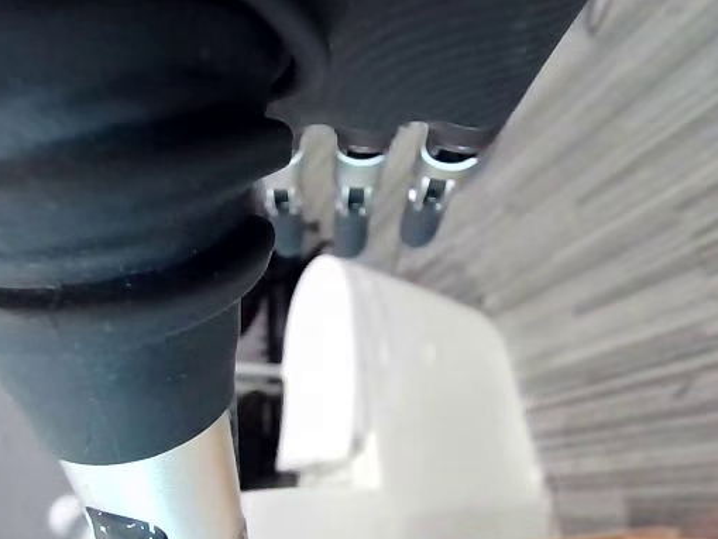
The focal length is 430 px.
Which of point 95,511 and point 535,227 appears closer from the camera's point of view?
point 95,511

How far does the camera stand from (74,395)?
5.7 cm

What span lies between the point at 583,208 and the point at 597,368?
0.31 m

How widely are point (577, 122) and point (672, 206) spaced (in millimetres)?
270

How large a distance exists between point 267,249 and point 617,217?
907 mm

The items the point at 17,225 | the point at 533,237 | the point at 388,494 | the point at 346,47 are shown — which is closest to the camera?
the point at 17,225

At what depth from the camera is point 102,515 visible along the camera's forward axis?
0.264 ft

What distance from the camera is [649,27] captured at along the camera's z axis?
0.84m

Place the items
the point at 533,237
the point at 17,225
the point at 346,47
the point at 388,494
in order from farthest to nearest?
the point at 533,237 > the point at 388,494 > the point at 346,47 > the point at 17,225

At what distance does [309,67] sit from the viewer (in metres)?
0.06

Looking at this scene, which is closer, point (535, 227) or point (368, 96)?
point (368, 96)

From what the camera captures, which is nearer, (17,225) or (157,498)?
(17,225)

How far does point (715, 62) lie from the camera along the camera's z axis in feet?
2.44

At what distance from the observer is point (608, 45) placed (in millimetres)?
904

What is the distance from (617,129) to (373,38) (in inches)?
37.73

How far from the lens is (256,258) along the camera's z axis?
6.0cm

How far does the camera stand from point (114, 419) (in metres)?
0.06

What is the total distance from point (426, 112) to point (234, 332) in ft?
0.16

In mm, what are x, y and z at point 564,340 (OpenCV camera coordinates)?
(403, 142, 857)

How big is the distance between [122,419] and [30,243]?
0.03 meters

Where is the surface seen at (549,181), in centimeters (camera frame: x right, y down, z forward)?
(40.3, -18.6, 94.9)

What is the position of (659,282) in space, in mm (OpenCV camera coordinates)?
(507, 24, 753)

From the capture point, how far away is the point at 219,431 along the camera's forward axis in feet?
0.24
